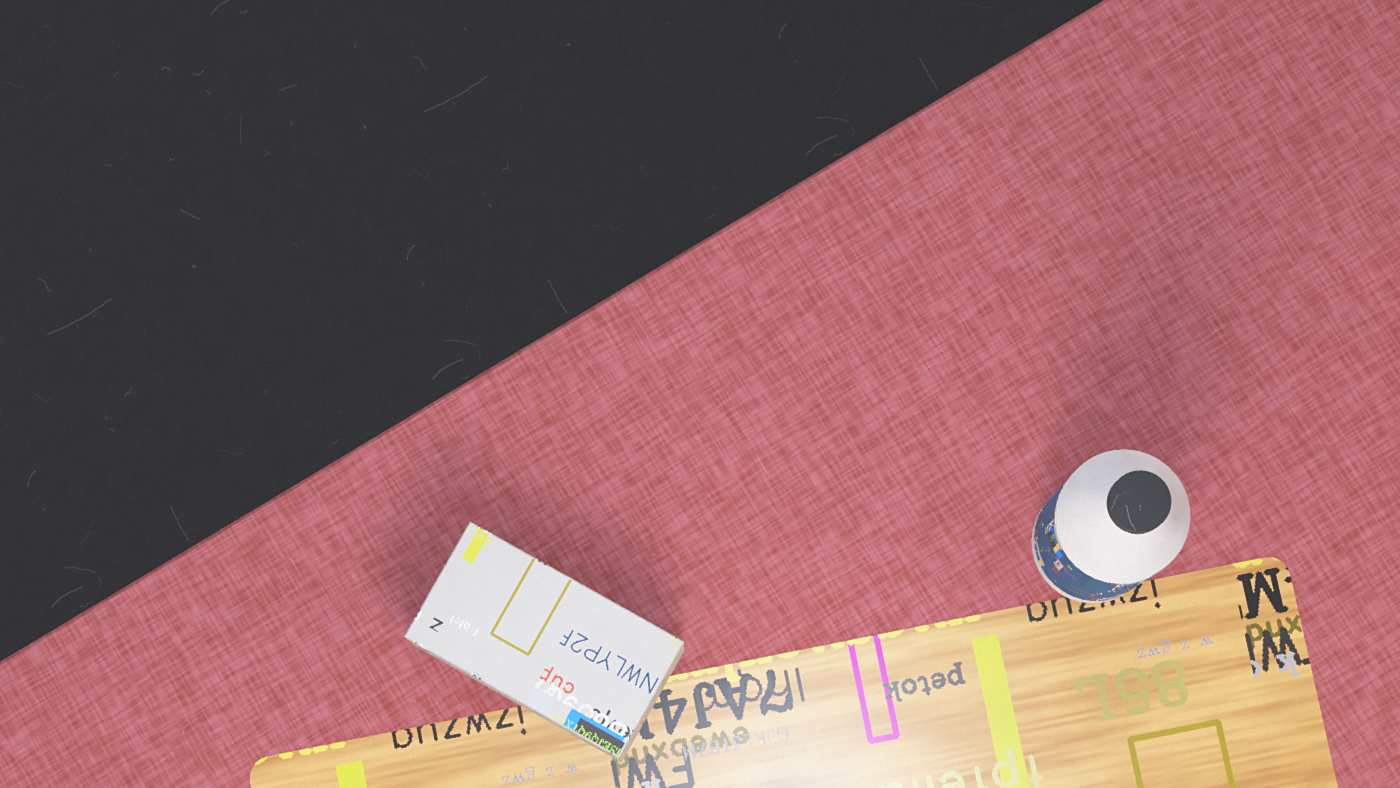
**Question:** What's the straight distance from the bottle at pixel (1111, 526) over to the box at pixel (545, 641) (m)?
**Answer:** 0.31m

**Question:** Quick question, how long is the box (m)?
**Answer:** 0.13m

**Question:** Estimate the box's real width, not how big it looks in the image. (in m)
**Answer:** 0.07m

